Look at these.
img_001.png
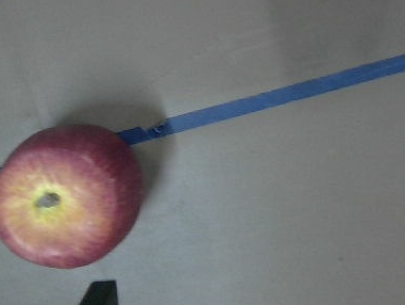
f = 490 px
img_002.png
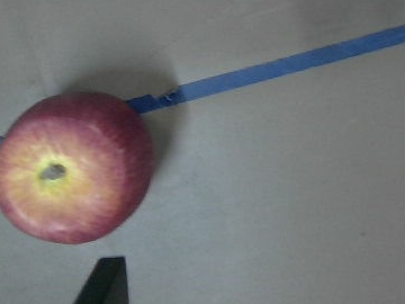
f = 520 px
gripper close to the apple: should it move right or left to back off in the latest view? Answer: right
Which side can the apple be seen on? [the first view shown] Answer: left
